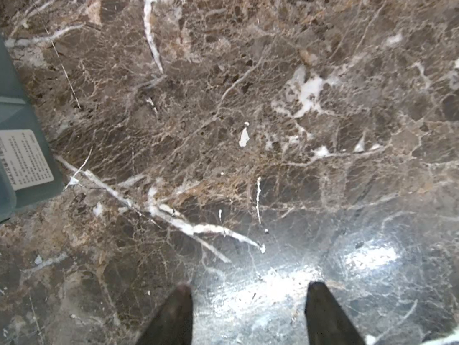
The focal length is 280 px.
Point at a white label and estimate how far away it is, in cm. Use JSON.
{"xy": [20, 153], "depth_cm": 17.1}
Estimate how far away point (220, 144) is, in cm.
18.2
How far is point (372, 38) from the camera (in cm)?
16.6
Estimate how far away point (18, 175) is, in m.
0.164
